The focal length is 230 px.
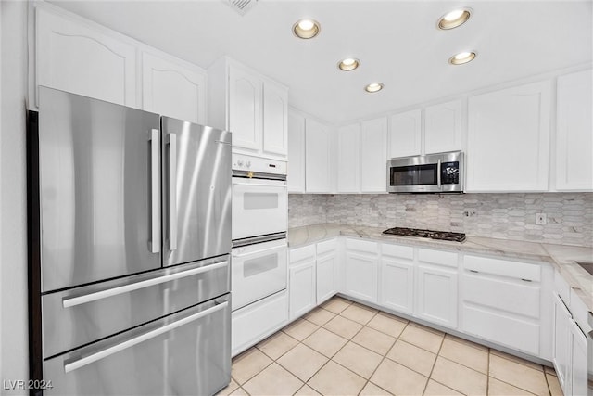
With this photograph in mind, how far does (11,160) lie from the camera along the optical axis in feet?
3.01

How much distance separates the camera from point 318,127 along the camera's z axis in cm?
311

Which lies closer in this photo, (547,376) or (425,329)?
(547,376)

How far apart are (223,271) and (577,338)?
2025 mm

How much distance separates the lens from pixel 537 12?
1.31 metres

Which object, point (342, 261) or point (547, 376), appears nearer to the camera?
point (547, 376)

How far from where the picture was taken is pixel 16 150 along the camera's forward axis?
3.10 feet

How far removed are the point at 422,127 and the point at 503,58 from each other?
3.00ft

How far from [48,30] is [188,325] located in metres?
1.84

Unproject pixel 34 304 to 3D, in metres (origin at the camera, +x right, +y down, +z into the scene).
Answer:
(-1.16, 0.47, 1.03)

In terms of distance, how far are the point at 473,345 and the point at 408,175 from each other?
68.3 inches

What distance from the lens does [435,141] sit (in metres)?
2.55

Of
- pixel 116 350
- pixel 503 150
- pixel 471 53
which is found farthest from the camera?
pixel 503 150

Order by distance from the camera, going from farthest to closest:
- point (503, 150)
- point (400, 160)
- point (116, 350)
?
point (400, 160)
point (503, 150)
point (116, 350)

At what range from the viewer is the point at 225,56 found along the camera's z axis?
5.80ft

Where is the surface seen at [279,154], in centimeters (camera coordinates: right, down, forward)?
(-16, -41, 217)

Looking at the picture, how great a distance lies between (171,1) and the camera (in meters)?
1.29

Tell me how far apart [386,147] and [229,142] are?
2060mm

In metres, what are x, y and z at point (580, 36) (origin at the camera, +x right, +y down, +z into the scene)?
(1.86, -1.06, 1.52)

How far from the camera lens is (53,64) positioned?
1.27m

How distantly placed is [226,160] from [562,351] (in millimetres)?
2548

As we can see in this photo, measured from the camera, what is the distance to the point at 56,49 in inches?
50.8

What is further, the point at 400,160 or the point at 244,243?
the point at 400,160
